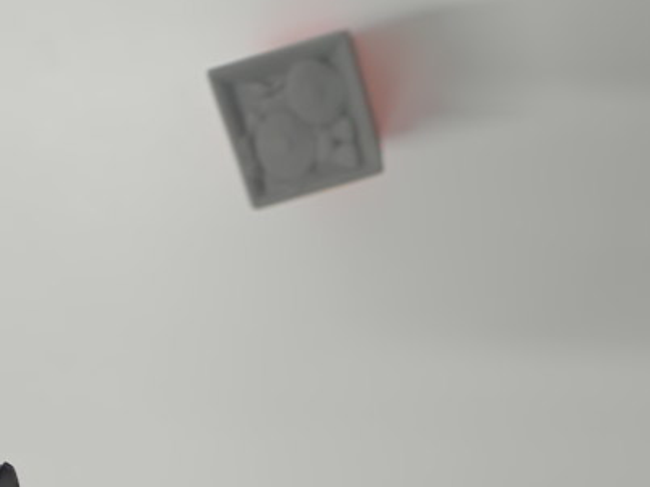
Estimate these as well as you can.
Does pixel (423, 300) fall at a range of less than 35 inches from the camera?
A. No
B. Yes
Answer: B
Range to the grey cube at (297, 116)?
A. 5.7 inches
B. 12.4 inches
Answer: B
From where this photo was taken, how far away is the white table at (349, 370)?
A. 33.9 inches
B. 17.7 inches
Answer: B
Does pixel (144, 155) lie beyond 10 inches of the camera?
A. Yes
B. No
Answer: A
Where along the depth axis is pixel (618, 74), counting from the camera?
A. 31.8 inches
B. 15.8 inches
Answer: B
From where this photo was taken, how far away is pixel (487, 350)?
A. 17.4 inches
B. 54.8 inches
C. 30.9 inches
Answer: A
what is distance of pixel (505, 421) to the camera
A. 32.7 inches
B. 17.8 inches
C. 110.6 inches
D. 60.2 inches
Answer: B
